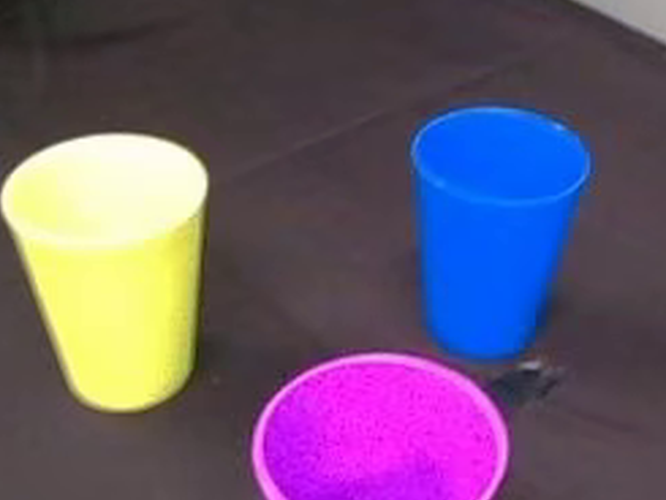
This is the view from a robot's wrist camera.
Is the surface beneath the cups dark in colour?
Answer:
Yes, the surface beneath the cups is dark.
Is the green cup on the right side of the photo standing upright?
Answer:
The cup on the right is standing upright, but it is blue rather than green.
what depth is the yellow-green cup at x=110, y=270 at
Answer:
33.0 cm
Can you estimate how wide the yellow-green cup at x=110, y=270 actually is?
Answer:
5.4 cm
What would a ruler say the yellow-green cup at x=110, y=270 is, lengthwise?
Answer:
9.6 cm
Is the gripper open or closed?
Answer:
The gripper is not visible.
